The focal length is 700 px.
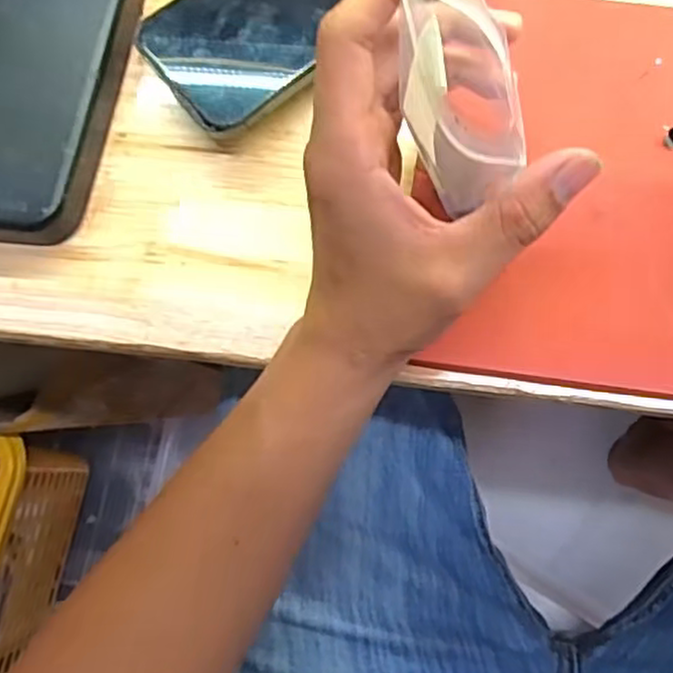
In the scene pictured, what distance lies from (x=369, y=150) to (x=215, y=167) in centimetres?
14.0

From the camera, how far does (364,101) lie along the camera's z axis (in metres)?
0.223

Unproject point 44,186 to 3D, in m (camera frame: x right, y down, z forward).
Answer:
(-0.128, -0.070, 0.337)

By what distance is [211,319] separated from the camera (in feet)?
1.094

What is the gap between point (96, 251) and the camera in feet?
1.151

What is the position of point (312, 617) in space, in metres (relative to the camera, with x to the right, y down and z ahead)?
(-0.009, 0.151, 0.415)

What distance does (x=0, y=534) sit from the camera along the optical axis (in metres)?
0.714

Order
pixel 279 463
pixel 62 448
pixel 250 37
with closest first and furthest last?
pixel 279 463, pixel 250 37, pixel 62 448

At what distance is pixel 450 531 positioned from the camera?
455 millimetres

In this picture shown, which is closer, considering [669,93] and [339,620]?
[669,93]

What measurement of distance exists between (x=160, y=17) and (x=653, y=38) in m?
0.240

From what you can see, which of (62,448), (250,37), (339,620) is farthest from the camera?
(62,448)

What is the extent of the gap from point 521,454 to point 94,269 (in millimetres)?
747

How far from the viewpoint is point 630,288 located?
294mm

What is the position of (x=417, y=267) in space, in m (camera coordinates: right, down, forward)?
(0.028, -0.023, 0.232)

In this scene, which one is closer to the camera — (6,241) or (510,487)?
(6,241)

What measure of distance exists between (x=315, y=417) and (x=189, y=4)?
0.684 ft

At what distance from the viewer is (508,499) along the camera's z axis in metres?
0.982

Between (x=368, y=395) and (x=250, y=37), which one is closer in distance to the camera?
(x=368, y=395)

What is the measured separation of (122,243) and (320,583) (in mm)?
213

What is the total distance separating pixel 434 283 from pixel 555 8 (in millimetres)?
182

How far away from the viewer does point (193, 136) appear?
0.351 m

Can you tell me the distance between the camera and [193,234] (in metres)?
0.344
